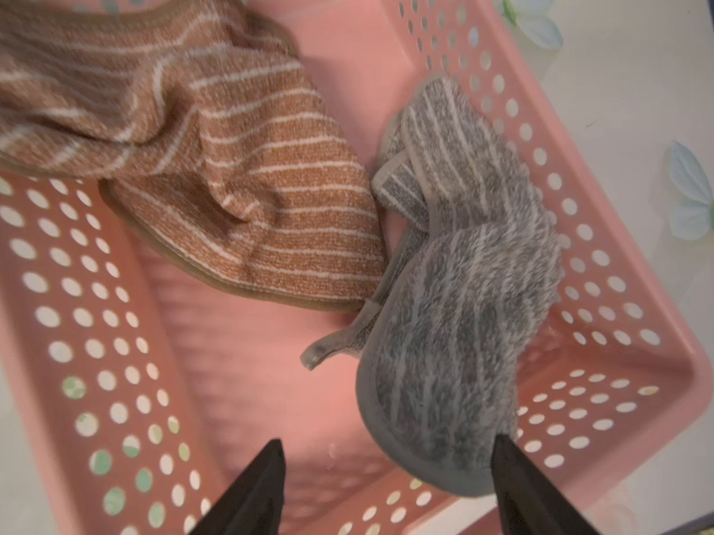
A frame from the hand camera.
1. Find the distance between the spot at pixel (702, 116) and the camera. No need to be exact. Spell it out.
Twenty-five centimetres
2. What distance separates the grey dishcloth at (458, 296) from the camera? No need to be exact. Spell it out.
Fourteen centimetres
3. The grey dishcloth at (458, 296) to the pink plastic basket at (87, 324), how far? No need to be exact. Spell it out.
Eighteen centimetres
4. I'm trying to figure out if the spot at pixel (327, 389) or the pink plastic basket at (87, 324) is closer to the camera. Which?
The pink plastic basket at (87, 324)
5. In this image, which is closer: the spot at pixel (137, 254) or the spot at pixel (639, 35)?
The spot at pixel (137, 254)
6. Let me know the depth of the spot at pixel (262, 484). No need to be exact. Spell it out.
Eight centimetres
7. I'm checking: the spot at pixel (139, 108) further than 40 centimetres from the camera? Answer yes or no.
No
